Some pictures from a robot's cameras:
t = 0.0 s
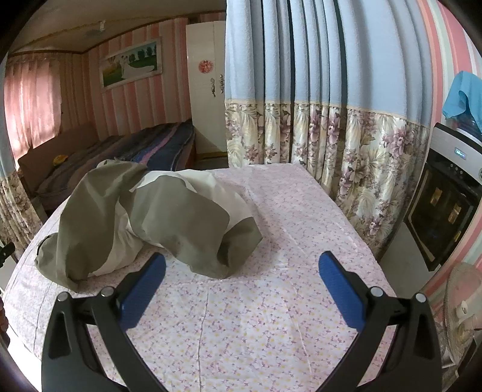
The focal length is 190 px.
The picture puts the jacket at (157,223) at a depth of 23.9 cm.
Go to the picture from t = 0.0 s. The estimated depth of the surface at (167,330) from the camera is 20.6 cm.
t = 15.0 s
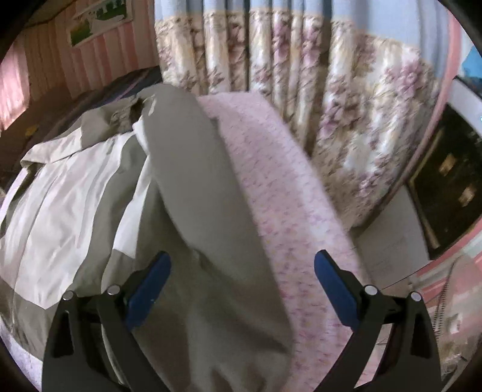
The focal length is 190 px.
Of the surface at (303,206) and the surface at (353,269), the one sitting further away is the surface at (303,206).
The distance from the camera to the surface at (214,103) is 35.6 cm.
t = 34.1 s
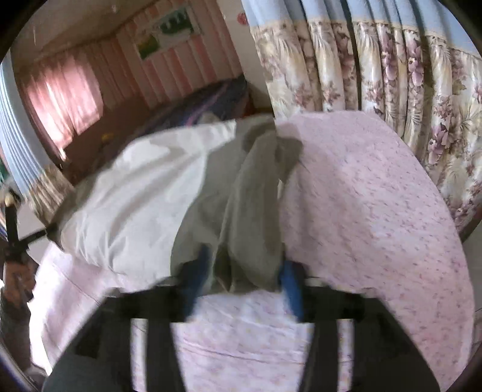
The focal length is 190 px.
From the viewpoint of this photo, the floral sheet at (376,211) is 17.2 cm away.
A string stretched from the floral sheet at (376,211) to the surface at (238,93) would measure 179.8 cm.
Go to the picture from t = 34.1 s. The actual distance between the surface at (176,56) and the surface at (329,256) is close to 353.9 cm.
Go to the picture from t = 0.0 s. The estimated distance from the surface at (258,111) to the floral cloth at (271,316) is 58.8 cm.
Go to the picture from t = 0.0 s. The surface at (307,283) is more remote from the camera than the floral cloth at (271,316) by 4.1 cm.
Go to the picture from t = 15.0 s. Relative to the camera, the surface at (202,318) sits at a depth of 11.5 cm.
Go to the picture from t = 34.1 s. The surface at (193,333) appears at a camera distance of 14.3 cm.
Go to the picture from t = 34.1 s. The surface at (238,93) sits 162.4 cm from the camera.
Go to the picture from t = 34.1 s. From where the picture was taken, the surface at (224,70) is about 251.3 cm away.
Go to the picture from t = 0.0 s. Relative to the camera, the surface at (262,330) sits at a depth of 20.7 cm.
